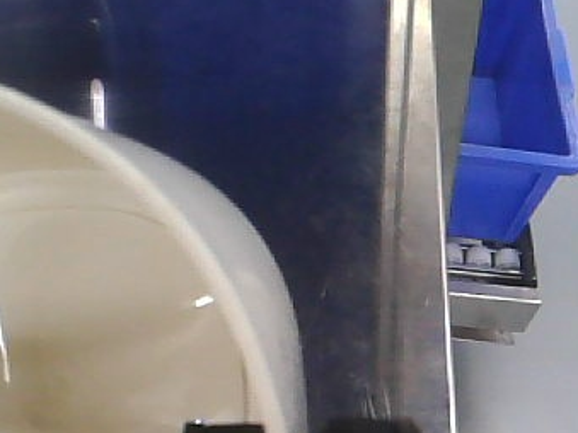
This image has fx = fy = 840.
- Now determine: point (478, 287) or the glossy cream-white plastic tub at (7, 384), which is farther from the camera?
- Point (478, 287)
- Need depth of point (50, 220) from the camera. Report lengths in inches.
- 6.9 inches
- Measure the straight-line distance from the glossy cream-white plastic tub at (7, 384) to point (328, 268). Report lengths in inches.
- 7.8 inches
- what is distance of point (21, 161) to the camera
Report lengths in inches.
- 6.3 inches
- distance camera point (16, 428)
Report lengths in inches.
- 7.2 inches
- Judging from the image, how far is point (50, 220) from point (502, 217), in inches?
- 36.4 inches
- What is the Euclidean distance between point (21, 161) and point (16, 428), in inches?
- 2.4 inches
